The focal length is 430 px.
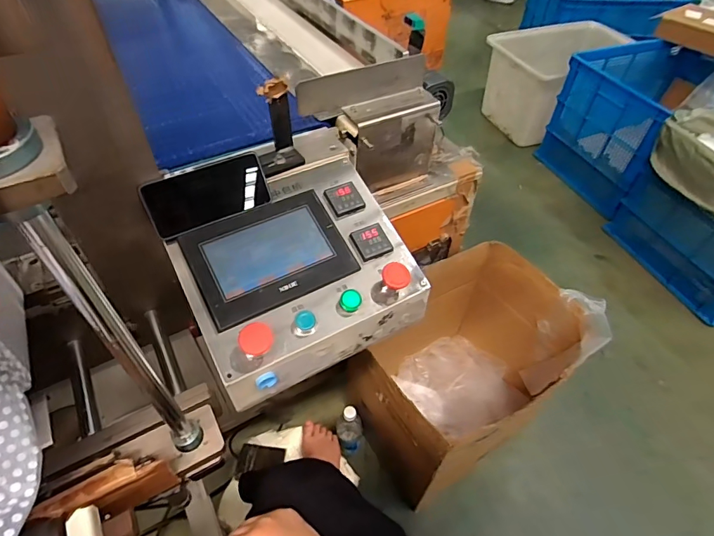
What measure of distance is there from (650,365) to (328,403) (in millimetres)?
1126

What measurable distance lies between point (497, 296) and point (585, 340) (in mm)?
312

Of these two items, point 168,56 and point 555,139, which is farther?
point 555,139

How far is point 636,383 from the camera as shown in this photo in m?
1.445

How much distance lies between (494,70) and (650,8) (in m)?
0.830

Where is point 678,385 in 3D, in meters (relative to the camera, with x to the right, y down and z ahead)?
(1.099, 0.402, 1.469)

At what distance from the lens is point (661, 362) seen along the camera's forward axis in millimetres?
1505

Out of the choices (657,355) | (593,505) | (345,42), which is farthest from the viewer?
(657,355)

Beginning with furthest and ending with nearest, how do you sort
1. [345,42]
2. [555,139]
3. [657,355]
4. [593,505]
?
[555,139]
[657,355]
[593,505]
[345,42]

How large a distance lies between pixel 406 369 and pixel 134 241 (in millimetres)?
969

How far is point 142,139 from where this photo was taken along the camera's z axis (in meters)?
0.521

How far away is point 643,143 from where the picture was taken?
5.442 feet

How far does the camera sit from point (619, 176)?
1.870 m

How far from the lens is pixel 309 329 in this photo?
22.15 inches

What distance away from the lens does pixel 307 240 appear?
60.8 centimetres

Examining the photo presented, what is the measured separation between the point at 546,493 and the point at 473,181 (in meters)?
0.894

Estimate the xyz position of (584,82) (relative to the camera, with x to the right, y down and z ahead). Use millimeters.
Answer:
(991, -808, 1875)

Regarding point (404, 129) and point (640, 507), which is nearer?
point (404, 129)

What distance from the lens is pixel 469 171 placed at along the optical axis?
92.1 centimetres

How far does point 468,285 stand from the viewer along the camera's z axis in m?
1.265

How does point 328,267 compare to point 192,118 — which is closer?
point 328,267

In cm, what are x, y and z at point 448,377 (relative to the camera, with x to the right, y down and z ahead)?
(29.1, 34.8, 136.8)

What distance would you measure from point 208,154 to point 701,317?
1977 millimetres
